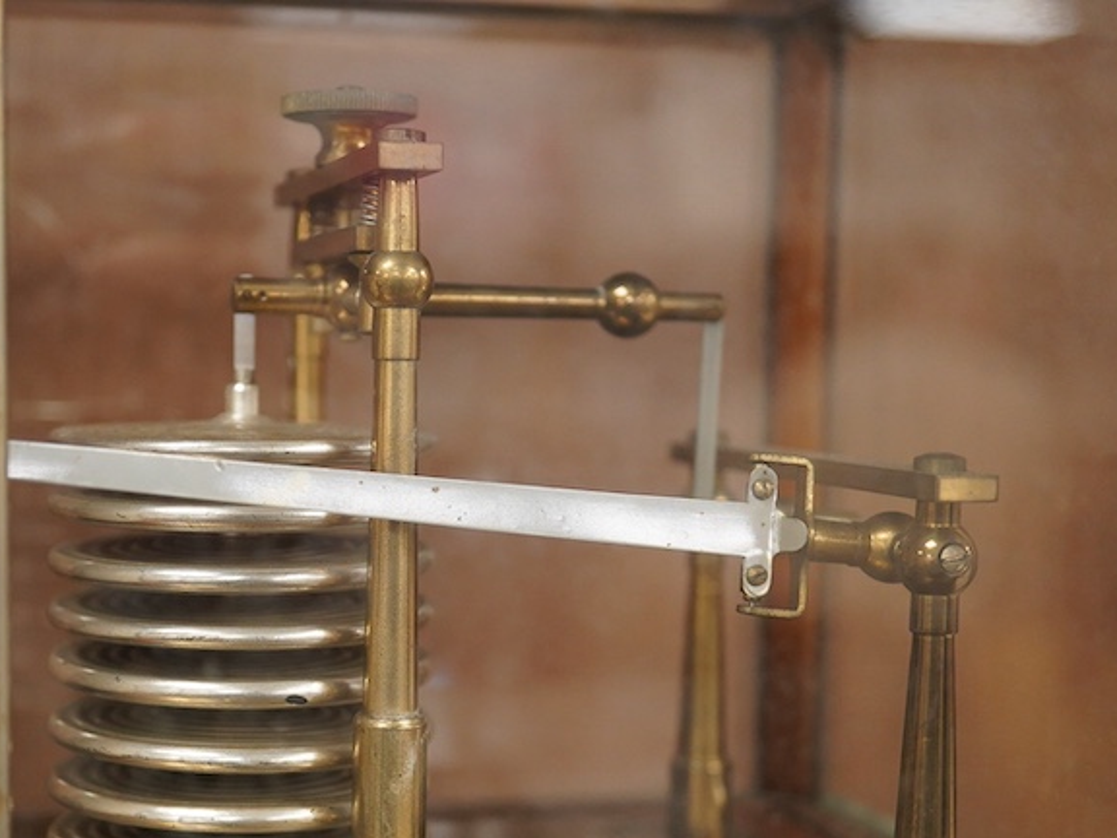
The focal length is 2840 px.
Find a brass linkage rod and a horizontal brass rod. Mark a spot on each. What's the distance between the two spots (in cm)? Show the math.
Brass linkage rod: pixel (487, 301), depth ≈ 34.3 cm
Horizontal brass rod: pixel (557, 303), depth ≈ 35.0 cm
Difference in the image plane ≈ 0.9 cm
Depth difference = 35.0 − 34.3 = 0.7 cm
Distance = √(difference in the image plane² + depth difference²) = √(0.9² + 0.7²) = 1.1 cm
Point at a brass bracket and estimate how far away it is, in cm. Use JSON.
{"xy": [805, 518], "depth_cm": 32.5}
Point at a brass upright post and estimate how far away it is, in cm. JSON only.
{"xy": [394, 619], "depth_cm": 31.4}
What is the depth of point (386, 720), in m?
0.314
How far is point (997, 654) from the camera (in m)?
0.354
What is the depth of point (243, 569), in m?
0.328
